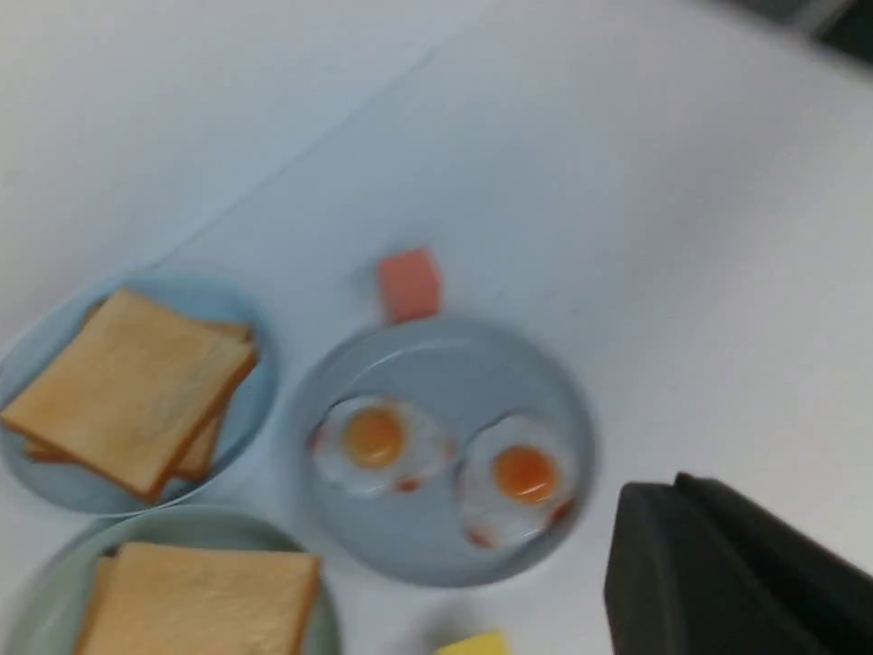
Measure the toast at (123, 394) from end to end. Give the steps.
True span ≈ 11.6 cm
Edges: (75, 461), (180, 316)
Span in the image = √((180 - 75)² + (461 - 316)²) = 179 px
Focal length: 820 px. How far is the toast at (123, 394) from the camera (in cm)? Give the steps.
Depth = focal length × true span / span in the image = 820 × 11.6 / 179 = 53.1 cm
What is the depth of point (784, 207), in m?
0.636
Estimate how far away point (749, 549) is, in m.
0.094
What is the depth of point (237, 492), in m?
0.515
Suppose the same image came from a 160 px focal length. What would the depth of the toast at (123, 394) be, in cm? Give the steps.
Depth = focal length × true span / span in the image = 160 × 11.6 / 179 = 10.4 cm
